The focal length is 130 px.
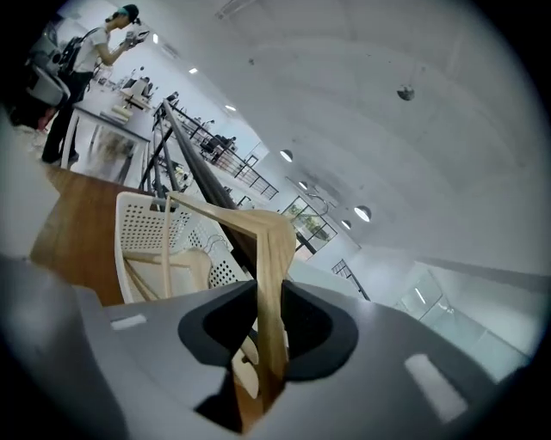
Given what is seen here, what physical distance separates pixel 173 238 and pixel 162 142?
1.271 metres

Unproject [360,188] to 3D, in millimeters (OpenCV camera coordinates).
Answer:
(3245, -1041, 4200)

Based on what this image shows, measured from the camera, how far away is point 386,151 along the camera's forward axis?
223.4 centimetres

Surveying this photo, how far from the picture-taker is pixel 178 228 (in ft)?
1.063

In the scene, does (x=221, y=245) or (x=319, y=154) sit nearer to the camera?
(x=221, y=245)

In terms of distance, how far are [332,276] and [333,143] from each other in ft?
12.840

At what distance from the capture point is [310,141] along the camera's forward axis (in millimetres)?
4416

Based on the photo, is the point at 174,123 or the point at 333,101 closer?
the point at 174,123

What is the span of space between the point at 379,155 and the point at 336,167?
201.5cm

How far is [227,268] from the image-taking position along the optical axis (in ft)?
1.093

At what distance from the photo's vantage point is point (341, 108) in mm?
2315

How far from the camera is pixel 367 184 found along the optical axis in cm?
372.5

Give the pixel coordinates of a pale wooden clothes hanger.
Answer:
[268,257]

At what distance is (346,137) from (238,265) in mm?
4124

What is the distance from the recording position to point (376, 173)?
3017 millimetres

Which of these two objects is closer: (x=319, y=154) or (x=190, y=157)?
(x=190, y=157)

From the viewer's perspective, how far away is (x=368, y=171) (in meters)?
3.243

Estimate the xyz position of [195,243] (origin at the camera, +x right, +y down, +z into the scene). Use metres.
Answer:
(-0.213, 0.074, 0.327)
